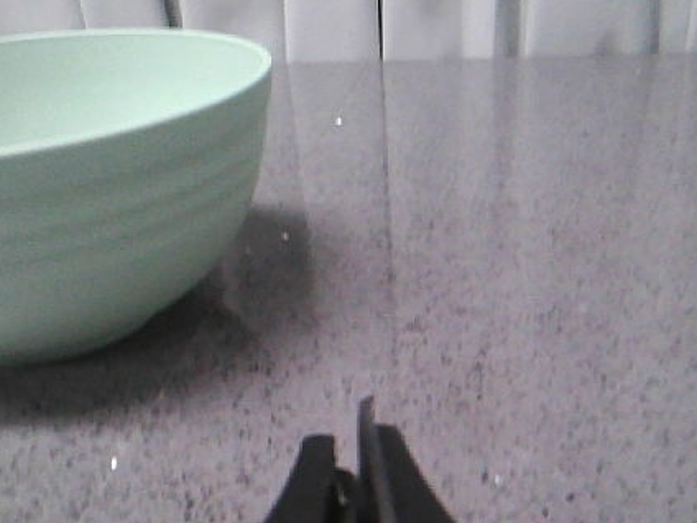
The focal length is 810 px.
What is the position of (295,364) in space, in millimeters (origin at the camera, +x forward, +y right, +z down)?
(293, -19, 37)

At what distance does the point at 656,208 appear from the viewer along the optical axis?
403mm

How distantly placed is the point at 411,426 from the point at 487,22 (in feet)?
1.82

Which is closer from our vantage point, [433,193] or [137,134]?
[137,134]

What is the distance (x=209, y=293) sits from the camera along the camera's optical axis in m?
0.35

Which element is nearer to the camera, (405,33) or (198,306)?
(198,306)

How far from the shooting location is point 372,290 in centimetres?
34.2

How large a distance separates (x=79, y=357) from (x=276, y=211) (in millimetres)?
154

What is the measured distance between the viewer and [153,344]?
311mm

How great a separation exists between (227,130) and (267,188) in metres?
0.20

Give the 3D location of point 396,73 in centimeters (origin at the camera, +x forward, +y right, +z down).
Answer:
(70.3, 4.2, -16.3)

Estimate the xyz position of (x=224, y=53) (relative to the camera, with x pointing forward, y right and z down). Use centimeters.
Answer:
(35.4, -5.4, -9.1)

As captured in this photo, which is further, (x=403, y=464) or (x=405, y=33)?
(x=405, y=33)

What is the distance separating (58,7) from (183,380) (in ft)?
2.02

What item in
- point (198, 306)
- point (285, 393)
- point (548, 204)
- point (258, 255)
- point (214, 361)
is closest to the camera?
point (285, 393)

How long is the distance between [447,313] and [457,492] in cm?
10.3

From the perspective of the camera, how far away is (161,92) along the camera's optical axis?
0.38 m

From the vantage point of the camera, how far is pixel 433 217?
1.340 ft

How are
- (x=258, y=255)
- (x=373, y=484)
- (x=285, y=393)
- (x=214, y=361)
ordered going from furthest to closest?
(x=258, y=255) → (x=214, y=361) → (x=285, y=393) → (x=373, y=484)

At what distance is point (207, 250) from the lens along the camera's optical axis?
11.36 inches

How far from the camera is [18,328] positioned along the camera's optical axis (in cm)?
25.6

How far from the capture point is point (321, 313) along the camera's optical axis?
326 mm

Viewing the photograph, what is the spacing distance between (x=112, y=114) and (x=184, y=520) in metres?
0.23
